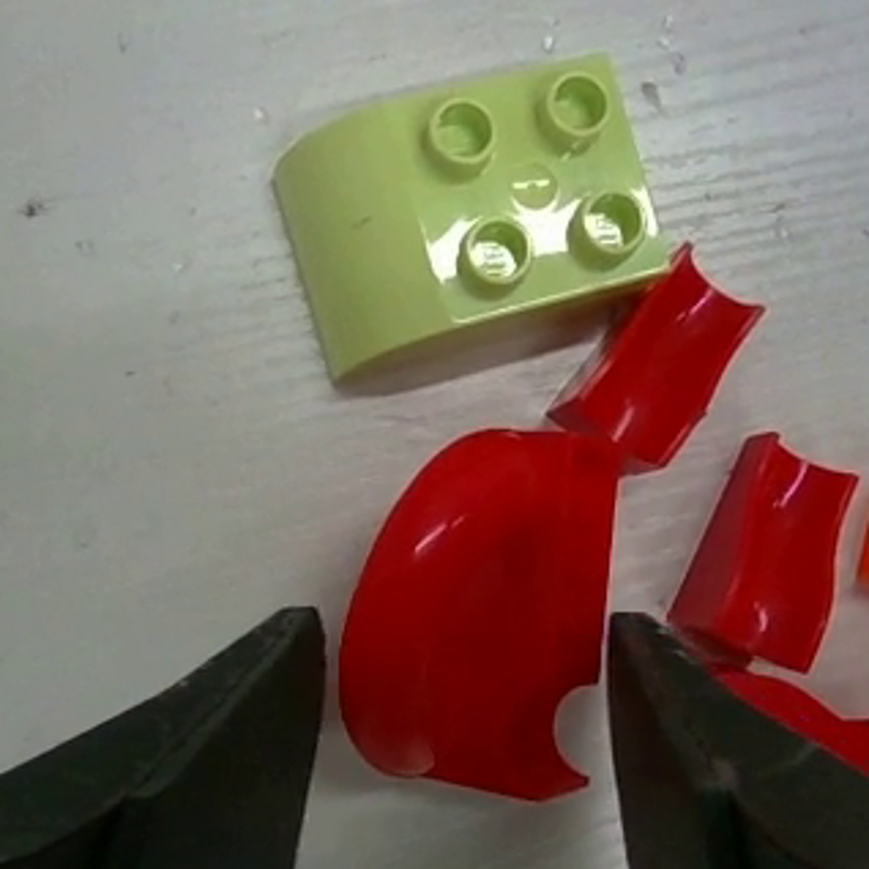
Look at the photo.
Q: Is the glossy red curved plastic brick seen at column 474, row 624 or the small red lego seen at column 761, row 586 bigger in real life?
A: glossy red curved plastic brick
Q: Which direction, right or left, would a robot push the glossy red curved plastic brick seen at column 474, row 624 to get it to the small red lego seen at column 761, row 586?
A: right
